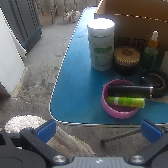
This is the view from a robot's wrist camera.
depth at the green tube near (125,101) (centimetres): 21
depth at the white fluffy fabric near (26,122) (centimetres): 25
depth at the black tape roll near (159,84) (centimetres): 24
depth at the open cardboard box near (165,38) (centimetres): 24
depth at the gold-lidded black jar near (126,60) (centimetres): 25
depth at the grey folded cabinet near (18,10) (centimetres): 89
